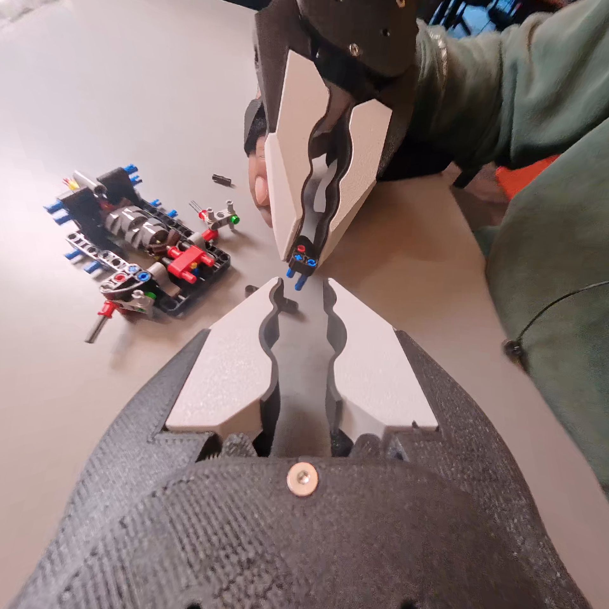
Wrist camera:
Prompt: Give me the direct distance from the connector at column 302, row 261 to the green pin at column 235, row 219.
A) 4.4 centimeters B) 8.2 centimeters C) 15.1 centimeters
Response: B)

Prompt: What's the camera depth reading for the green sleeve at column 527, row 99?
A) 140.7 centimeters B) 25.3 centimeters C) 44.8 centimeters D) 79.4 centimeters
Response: B)

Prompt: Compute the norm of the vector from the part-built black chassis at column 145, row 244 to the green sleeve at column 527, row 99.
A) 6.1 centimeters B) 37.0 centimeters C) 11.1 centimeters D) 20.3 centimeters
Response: B)

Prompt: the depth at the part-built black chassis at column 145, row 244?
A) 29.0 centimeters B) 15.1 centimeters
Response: B)

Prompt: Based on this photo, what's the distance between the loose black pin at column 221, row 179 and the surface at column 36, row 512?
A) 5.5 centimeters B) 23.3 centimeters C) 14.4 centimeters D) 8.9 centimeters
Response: B)

